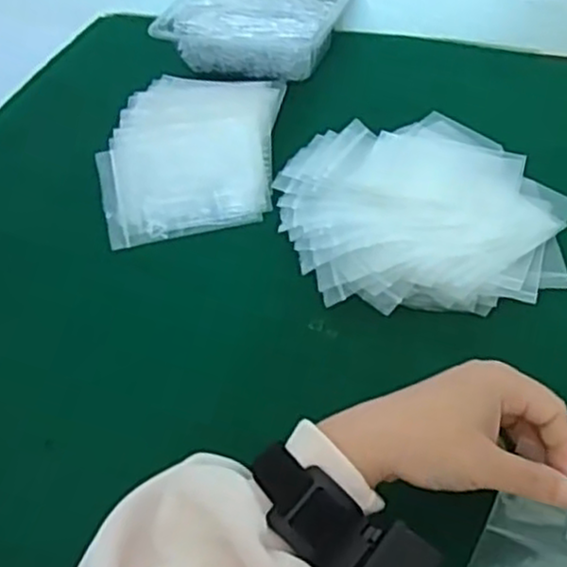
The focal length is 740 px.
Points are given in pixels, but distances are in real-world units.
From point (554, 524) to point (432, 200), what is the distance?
0.253m

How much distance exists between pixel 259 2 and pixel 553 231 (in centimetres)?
38.1

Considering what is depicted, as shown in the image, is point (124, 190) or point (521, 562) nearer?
point (521, 562)

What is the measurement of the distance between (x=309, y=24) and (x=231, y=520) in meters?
0.504

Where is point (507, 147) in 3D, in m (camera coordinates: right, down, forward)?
(0.191, -0.115, 0.610)

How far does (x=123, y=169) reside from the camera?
23.95 inches

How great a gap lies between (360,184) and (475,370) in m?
0.227

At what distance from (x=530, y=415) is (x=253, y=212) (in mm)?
290

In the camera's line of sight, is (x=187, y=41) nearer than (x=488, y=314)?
No

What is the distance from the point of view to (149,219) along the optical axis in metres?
0.604

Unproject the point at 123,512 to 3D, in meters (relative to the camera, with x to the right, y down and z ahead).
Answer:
(-0.080, 0.116, 0.389)

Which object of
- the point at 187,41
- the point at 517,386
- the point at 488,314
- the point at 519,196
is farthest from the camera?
the point at 187,41

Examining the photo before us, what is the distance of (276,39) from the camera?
2.269ft

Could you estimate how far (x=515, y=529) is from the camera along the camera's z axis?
397mm

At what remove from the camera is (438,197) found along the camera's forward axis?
555mm

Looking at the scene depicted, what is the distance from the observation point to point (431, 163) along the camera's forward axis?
23.05 inches

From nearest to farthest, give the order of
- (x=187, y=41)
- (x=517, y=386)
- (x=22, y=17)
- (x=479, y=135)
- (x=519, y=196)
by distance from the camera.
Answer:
1. (x=517, y=386)
2. (x=519, y=196)
3. (x=479, y=135)
4. (x=187, y=41)
5. (x=22, y=17)

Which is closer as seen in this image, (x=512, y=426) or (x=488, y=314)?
(x=512, y=426)

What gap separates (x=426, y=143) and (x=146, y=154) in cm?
23.0

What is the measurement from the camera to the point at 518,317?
49.5 cm

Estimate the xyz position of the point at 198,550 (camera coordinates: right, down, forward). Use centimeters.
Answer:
(-3.7, 12.0, 34.2)

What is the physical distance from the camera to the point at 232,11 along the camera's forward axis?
72.2 centimetres

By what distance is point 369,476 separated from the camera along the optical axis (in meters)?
0.366
